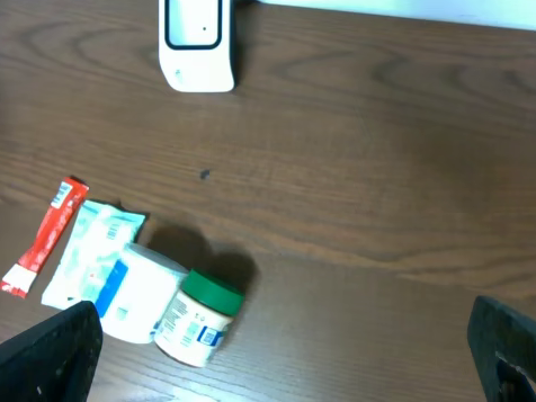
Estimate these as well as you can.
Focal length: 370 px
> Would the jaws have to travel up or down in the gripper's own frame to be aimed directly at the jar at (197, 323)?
down
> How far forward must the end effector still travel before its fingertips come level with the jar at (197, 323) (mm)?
208
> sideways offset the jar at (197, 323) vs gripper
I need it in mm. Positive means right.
-82
